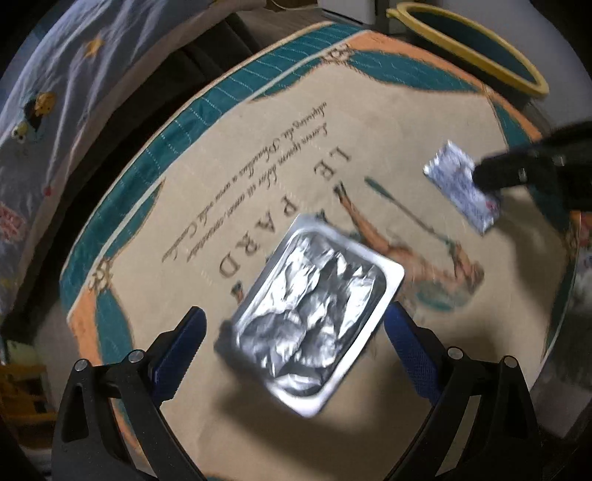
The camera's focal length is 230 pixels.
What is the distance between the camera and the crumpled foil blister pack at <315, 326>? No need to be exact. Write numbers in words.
twelve centimetres
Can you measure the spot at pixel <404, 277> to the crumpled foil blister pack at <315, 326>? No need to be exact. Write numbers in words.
six centimetres
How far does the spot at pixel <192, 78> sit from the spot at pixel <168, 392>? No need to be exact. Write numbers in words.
forty-five centimetres
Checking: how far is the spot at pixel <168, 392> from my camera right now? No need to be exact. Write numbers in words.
six centimetres
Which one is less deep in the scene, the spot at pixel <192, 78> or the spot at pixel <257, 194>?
the spot at pixel <257, 194>
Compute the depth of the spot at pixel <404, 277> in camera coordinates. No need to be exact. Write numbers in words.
eleven centimetres
